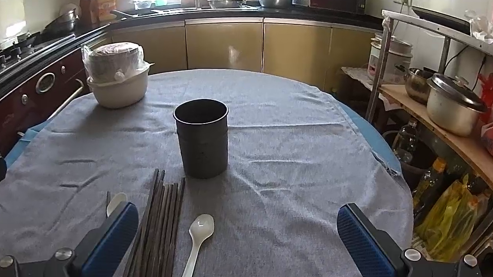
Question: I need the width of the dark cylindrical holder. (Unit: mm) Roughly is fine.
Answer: 74

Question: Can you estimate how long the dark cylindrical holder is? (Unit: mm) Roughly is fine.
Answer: 128

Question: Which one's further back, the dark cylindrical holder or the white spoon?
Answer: dark cylindrical holder

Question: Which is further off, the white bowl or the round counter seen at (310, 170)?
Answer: white bowl

